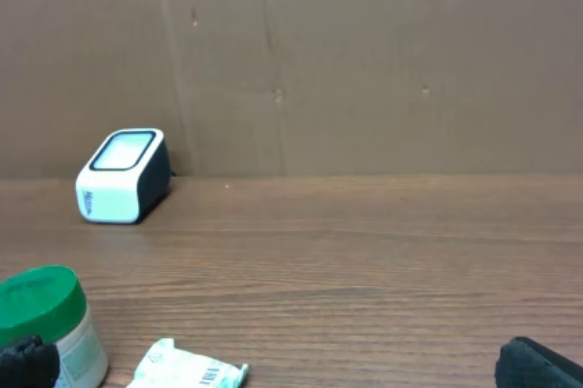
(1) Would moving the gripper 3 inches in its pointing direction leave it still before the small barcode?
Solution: Yes.
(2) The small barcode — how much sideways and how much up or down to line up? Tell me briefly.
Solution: 2.1 inches left and 6.6 inches down, roughly.
